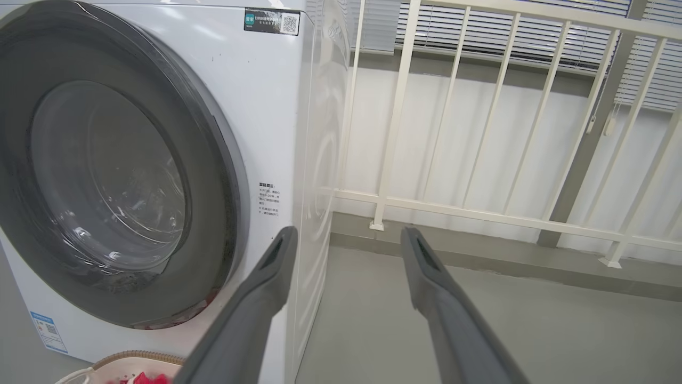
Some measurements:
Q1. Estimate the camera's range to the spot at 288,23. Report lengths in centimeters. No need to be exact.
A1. 31

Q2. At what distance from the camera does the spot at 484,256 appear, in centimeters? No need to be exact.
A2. 126

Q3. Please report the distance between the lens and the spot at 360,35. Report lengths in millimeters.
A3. 1182

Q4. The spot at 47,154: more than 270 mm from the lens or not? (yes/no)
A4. Yes.

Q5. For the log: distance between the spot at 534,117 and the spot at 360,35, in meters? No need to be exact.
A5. 0.86

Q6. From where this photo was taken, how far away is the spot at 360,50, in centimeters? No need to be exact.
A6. 121

